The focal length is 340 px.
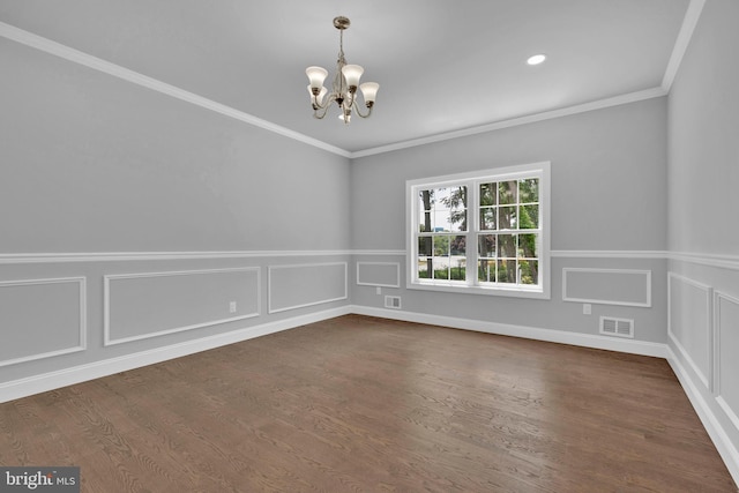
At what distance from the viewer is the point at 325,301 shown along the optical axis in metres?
5.20

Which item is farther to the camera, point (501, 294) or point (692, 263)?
point (501, 294)

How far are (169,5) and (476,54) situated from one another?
2.25m

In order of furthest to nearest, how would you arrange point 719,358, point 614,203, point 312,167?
point 312,167, point 614,203, point 719,358

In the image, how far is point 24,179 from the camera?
8.30 feet

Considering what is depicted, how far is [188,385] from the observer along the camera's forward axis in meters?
2.73

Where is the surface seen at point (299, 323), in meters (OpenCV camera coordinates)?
(-0.97, 1.08, 4.76)

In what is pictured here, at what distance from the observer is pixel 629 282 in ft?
11.6

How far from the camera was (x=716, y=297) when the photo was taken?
1.96 metres

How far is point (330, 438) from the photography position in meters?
1.97

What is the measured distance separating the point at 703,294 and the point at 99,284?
176 inches

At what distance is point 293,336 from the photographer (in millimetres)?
4223

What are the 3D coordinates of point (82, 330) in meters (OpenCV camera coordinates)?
(-2.32, 0.68, 2.76)

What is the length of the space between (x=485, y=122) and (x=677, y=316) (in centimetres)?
283

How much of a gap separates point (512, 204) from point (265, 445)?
378 centimetres

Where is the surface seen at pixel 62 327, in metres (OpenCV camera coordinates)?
(-2.40, 0.63, 2.67)

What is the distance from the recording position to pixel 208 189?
3721 mm

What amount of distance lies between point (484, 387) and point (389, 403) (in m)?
0.82

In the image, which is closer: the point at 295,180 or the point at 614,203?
the point at 614,203

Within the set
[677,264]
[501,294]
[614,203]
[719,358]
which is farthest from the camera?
[501,294]

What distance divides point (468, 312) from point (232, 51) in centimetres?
389

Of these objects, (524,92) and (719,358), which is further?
(524,92)

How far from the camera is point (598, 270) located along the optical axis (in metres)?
3.70
